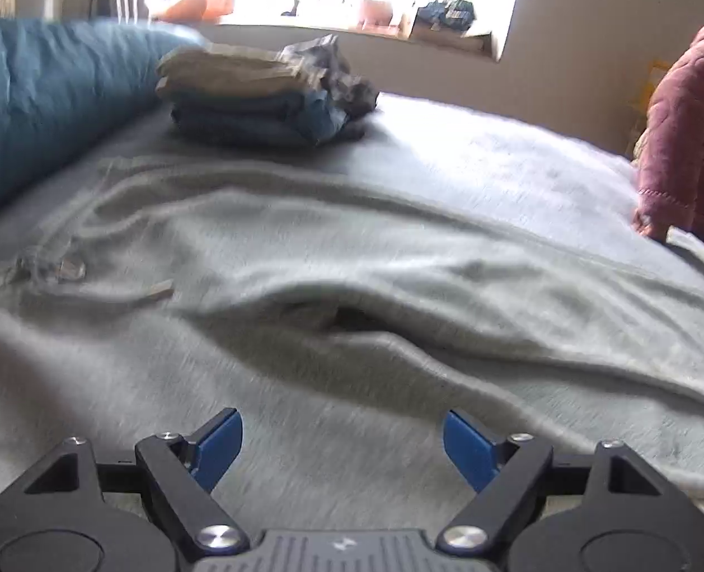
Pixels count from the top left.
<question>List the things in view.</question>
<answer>Grey garment, folded clothes, teal bedding, maroon quilted fabric, gripper</answer>
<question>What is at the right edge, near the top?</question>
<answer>It is a piece of maroon quilted fabric.</answer>
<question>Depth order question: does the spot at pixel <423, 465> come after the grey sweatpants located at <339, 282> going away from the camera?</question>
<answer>no</answer>
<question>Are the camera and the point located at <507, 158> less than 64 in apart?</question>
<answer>yes</answer>
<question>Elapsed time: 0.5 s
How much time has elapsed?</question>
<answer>0.5 seconds have elapsed.</answer>
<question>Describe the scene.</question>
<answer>A grey garment with a drawstring is spread out on a bed, in front of a gripper with blue pads. Behind it is a stack of folded clothes, with puffy teal fabric on the left and maroon quilted fabric on the right. Bright light comes in from a window at the back.</answer>
